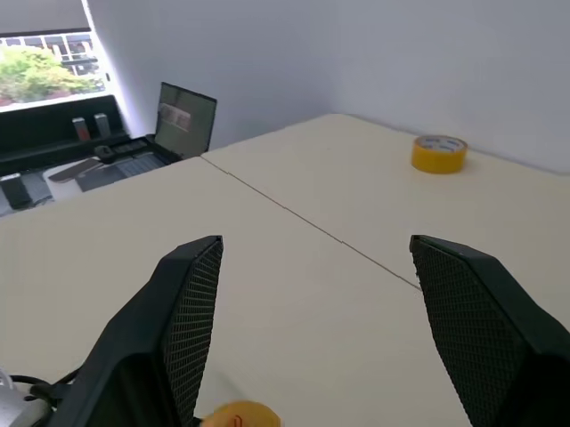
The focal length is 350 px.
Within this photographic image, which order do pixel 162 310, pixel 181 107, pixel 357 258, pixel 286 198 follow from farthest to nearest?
pixel 181 107 > pixel 286 198 > pixel 357 258 > pixel 162 310

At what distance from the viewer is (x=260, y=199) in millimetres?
535

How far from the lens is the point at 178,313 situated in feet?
0.211

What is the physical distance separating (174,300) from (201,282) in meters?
0.015

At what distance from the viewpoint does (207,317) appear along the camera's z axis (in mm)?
85

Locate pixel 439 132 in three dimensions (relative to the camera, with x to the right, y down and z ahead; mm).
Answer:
(314, -159, 696)

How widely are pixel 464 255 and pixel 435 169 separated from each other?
54.0cm

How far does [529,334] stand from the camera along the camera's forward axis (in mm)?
59

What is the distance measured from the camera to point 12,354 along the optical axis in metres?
0.320

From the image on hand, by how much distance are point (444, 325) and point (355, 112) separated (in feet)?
2.641

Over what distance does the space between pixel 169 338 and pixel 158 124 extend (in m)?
1.055

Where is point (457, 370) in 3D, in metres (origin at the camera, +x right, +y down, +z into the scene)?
(0.039, 0.034, 0.076)

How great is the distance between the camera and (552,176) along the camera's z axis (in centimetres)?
54.6

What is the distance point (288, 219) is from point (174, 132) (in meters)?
0.613

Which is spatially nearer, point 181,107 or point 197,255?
point 197,255

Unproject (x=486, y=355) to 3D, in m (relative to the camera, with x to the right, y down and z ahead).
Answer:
(0.039, 0.027, 0.066)

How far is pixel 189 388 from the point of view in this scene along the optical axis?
7.0 centimetres

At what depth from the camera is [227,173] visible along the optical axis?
62.0cm

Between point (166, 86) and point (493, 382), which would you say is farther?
point (166, 86)

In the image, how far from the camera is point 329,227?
46.3 centimetres

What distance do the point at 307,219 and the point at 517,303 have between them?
41.9cm

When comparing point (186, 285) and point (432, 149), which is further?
point (432, 149)

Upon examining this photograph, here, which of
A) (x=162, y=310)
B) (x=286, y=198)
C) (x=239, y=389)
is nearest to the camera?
(x=162, y=310)
